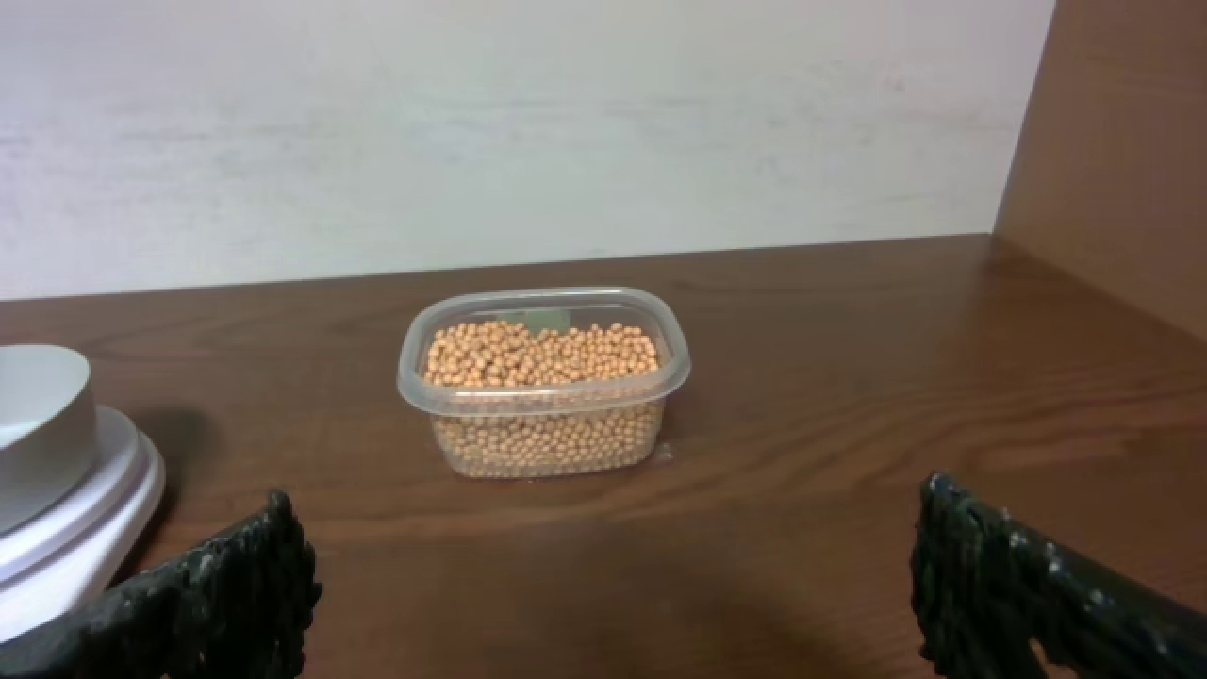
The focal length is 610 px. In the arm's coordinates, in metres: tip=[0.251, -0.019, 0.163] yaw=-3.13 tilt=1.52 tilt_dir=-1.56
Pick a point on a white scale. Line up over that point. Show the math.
White scale: pixel (65, 549)
Where the gripper would land: below the picture
Offset right in the picture ≈ -0.247 m
Offset up in the picture ≈ 0.132 m
Picture right, in the arm's axes = (cos(yaw), sin(yaw)) = (cos(-3.13), sin(-3.13)) = (-1.000, -0.012)
Picture up, in the arm's axes = (-sin(yaw), cos(yaw)) = (0.012, -1.000)
Move = offset right × picture right + offset up × picture up = -0.247 × (-1.000, -0.012) + 0.132 × (0.012, -1.000) = (0.249, -0.129) m
Target = tip + move = (0.251, -0.019) + (0.249, -0.129) = (0.500, -0.148) m
Length of the move = √(0.249² + (-0.129)²) = 0.280 m
Lined up already (within 0.02 m)? 0.280 ≥ 0.02, so no
